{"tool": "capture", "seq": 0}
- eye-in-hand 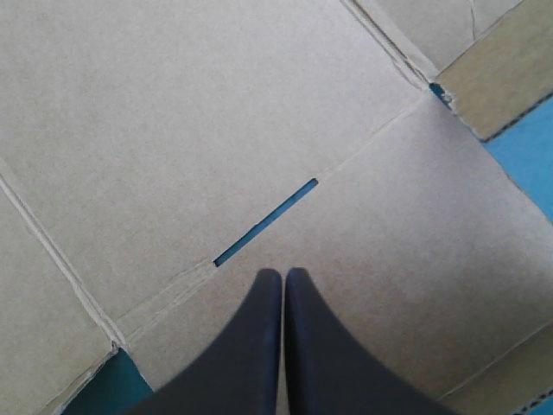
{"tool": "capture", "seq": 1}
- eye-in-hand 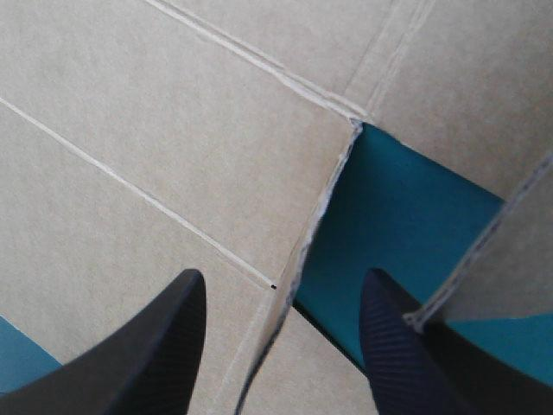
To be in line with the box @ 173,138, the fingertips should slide 5.0 centimeters left.
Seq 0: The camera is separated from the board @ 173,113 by 19.8 centimeters.
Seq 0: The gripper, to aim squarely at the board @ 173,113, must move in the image up.
